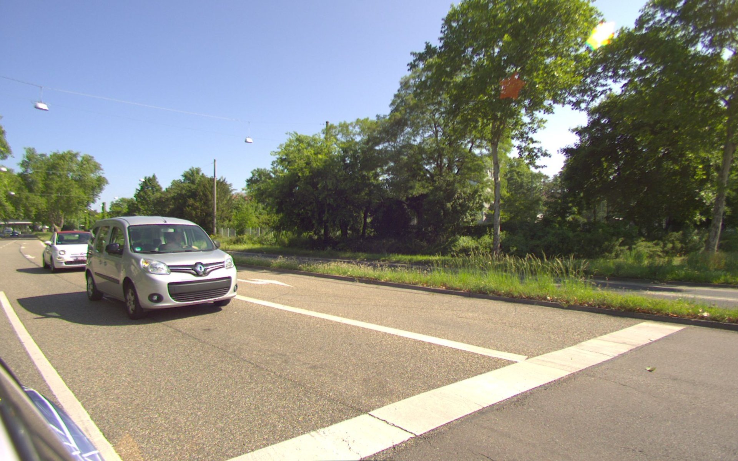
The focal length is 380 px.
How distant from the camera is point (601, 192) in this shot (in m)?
23.7

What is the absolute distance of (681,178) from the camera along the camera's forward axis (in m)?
21.4

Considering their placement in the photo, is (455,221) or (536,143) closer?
(536,143)

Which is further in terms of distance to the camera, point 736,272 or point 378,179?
point 378,179

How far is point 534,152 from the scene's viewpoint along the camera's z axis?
63.6 ft

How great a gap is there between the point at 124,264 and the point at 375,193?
18819mm

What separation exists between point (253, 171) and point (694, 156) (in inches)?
2407

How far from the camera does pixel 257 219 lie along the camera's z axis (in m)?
60.4

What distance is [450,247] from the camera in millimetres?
22692

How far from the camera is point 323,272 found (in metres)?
12.0

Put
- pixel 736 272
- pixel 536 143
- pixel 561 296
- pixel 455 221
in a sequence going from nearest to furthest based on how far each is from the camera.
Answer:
pixel 561 296 → pixel 736 272 → pixel 536 143 → pixel 455 221

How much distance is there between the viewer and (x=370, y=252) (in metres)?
26.3

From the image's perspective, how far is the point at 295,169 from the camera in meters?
26.3

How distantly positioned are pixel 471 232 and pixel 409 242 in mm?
4909

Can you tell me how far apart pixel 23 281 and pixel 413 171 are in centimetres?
1956

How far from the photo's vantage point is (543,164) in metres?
19.5

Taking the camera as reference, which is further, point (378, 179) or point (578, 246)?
point (378, 179)

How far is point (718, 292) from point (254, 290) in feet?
40.6

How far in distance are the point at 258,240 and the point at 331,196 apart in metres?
17.8

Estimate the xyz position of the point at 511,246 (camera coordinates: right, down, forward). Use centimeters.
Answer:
(823, 93, 2127)

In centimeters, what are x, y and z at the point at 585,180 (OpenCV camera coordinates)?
(1408, -298, 2432)

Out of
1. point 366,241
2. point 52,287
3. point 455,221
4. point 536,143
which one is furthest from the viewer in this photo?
point 366,241

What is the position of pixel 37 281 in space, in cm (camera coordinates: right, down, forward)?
(-1002, 157, 1181)
